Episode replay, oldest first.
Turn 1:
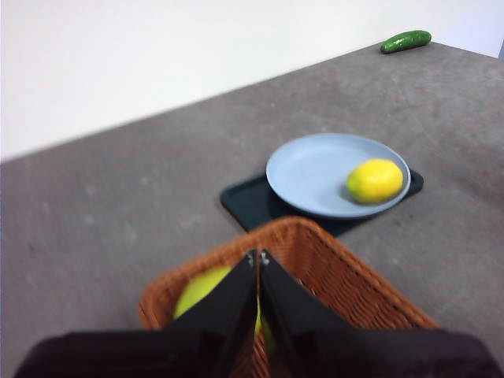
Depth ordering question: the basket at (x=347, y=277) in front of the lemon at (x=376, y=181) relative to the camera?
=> yes
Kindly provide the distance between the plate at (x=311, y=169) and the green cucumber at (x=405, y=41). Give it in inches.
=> roughly 24.7 inches
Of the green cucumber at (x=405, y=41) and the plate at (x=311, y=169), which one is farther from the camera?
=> the green cucumber
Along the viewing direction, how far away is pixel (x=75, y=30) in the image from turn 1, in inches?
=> roughly 23.3 inches
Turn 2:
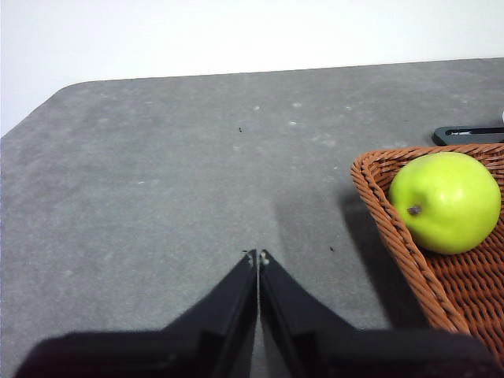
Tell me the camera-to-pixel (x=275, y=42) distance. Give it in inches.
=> roughly 26.8 inches
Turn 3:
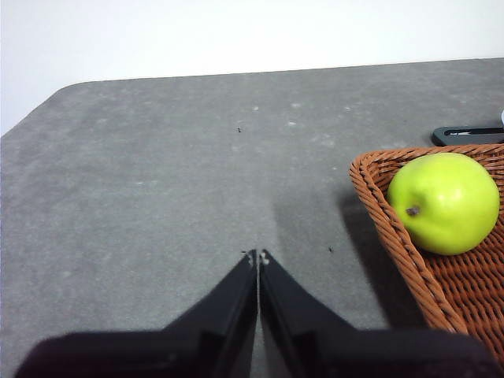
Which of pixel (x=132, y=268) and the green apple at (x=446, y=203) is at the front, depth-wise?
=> the green apple at (x=446, y=203)
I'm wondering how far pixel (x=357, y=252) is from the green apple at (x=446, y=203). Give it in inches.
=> roughly 3.4 inches
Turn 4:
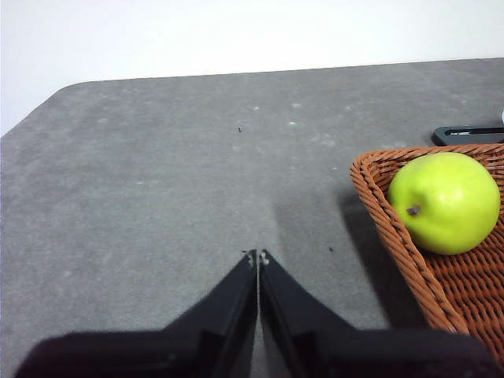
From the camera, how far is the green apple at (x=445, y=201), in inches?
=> roughly 9.0 inches
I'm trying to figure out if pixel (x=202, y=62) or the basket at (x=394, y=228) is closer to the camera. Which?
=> the basket at (x=394, y=228)
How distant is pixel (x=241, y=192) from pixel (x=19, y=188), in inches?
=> roughly 9.5 inches
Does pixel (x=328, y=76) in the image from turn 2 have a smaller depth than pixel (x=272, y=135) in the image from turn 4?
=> no
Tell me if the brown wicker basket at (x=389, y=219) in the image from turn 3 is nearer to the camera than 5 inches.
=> no
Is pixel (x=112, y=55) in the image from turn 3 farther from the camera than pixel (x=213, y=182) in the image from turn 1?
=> yes
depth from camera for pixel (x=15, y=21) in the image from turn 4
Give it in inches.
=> roughly 24.7 inches
